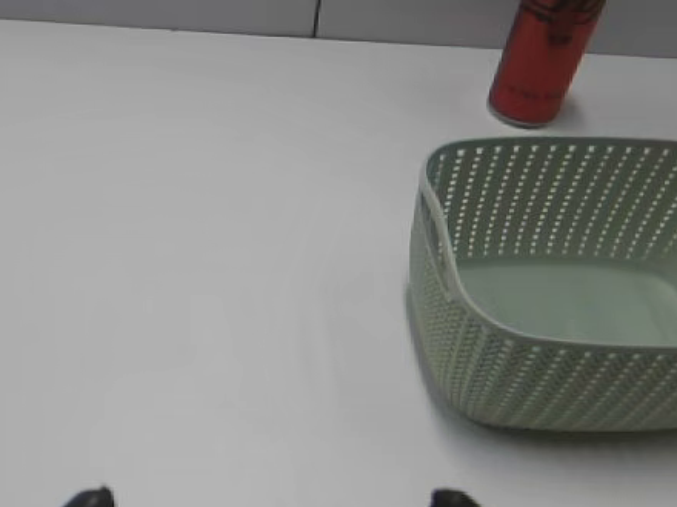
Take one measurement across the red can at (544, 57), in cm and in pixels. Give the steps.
True span ≈ 5.4 cm
Opposite edges: (506, 44), (576, 68)
Span in the image = √((576 − 506)² + (68 − 44)²) = 74 px
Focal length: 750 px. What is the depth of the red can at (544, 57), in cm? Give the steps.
Depth = focal length × true span / span in the image = 750 × 5.4 / 74 = 54.7 cm
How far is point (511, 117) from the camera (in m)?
0.593
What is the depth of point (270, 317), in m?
0.455
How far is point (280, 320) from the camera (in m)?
0.453
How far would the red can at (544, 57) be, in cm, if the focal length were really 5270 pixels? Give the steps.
Depth = focal length × true span / span in the image = 5270 × 5.4 / 74 = 384.6 cm
